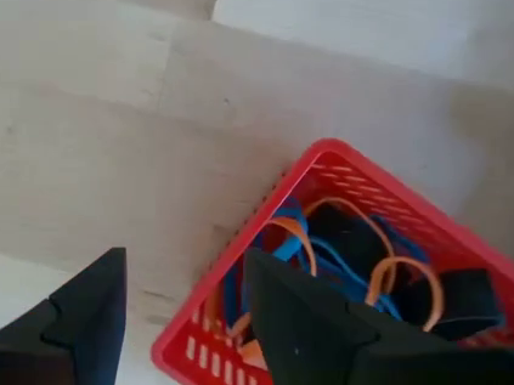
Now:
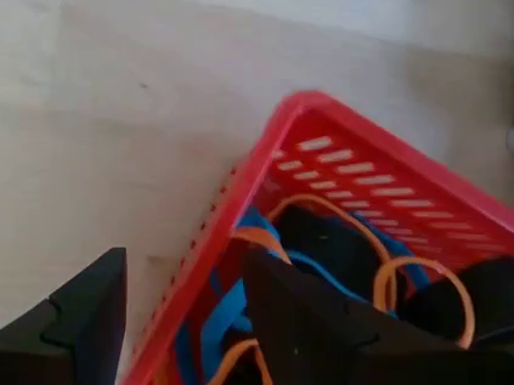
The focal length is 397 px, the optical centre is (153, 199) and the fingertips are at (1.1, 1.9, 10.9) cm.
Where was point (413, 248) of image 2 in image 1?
[421, 250]
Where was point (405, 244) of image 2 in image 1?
[414, 243]
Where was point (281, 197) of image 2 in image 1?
[321, 195]
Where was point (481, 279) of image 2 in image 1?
[454, 283]
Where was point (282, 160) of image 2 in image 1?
[323, 171]
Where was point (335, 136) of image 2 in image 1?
[352, 168]
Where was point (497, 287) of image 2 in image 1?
[464, 289]
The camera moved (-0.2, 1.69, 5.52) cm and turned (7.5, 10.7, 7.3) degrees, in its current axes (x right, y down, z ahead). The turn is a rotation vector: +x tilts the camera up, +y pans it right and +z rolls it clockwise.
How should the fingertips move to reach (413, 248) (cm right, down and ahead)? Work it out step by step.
Match in image 1: (421, 250)
Lens distortion: small
Corrected for the turn = (421, 250) rotated by (-7.5, -10.7, -7.3) degrees = (335, 269)
Disparity in x = 335 − 413 = -78 px
Pixels from centre = 335 − 153 = 182 px
Depth = (focal length × move right − pixels from centre × move ahead) / disparity = (397 × (-0.2) − 182 × 5.52) / (-78) = (-79.4 − 1004.64) / (-78) = -1084.04 / (-78) = 13.9 cm
Right of the camera ≈ 9.3 cm
Down from the camera ≈ 1.7 cm
Offset = (right, down, depth) − fingertips = (9.3, 1.7, 13.9) − (1.1, 1.9, 10.9) = (8.2, -0.2, 3.0) cm
Would the fingertips close on that exact spot? no
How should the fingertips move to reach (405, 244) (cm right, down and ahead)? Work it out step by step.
Match in image 1: (414, 243)
Lens distortion: small
Corrected for the turn = (414, 243) rotated by (-7.5, -10.7, -7.3) degrees = (328, 263)
Disparity in x = 328 − 405 = -77 px
Pixels from centre = 328 − 153 = 175 px
Depth = (focal length × move right − pixels from centre × move ahead) / disparity = (397 × (-0.2) − 175 × 5.52) / (-77) = (-79.4 − 966) / (-77) = -1045.4 / (-77) = 13.6 cm
Right of the camera = (x − centre x) × depth / focal length = (405 − 153) × 13.6 / 397 = 8.6 cm
Down from the camera = (y − centre y) × depth / focal length = (244 − 199) × 13.6 / 397 = 1.5 cm
Offset = (right, down, depth) − fingertips = (8.6, 1.5, 13.6) − (1.1, 1.9, 10.9) = (7.5, -0.4, 2.7) cm
Would the fingertips close on that exact spot? no
